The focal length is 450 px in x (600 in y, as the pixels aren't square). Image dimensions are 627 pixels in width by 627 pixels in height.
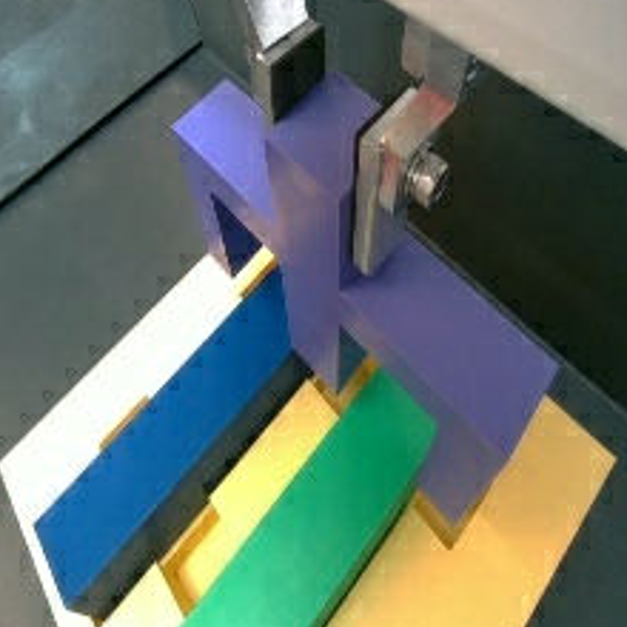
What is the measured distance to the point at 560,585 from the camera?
24.2 cm

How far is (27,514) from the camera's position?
0.23m

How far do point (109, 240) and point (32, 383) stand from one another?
0.11 m

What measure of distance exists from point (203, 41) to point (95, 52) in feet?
0.37

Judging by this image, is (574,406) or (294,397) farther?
(574,406)

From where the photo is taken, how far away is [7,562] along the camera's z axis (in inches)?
11.00

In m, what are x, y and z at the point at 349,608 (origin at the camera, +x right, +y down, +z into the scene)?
(0.016, 0.098, 0.198)

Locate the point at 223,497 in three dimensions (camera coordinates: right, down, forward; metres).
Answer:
(-0.045, 0.069, 0.224)

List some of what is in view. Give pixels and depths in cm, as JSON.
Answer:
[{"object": "crossbar", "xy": [323, 235], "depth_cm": 14.0}]

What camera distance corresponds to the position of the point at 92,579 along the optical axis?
0.19 m

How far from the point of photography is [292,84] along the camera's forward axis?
5.32 inches

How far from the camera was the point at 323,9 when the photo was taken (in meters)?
0.33

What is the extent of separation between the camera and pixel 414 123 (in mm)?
111

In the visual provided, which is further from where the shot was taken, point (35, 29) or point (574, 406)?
point (35, 29)

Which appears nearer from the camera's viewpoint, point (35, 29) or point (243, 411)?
point (243, 411)

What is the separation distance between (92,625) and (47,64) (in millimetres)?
395

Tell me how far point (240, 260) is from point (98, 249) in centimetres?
20.8

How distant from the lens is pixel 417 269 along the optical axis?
15.5 cm
